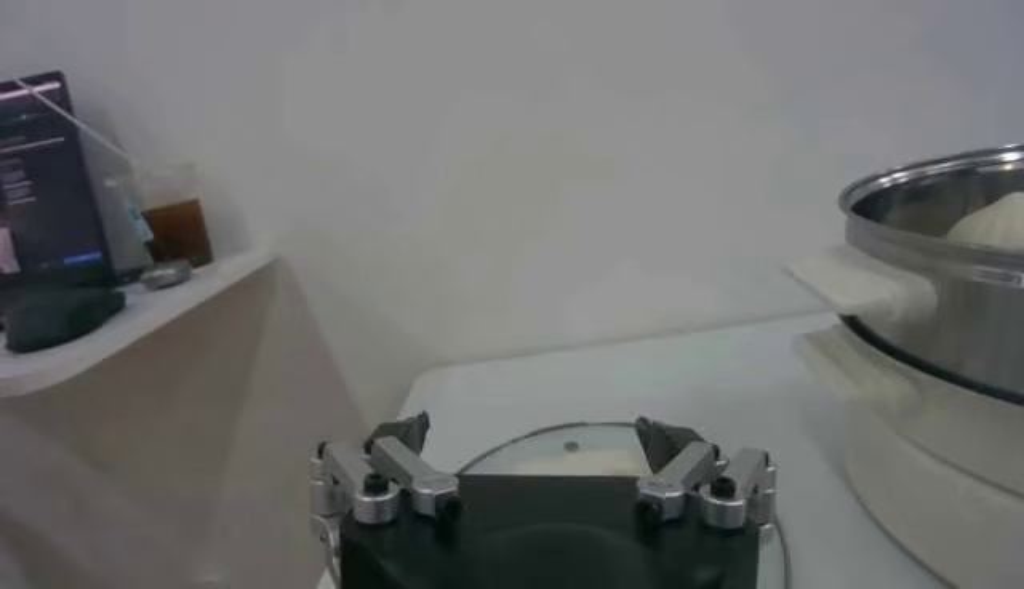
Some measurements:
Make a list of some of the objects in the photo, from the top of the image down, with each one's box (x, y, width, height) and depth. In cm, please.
1. black laptop: [0, 72, 115, 234]; 66.6 cm
2. metal steamer basket: [790, 144, 234, 259]; 26.5 cm
3. small grey round object: [139, 259, 53, 32]; 58.6 cm

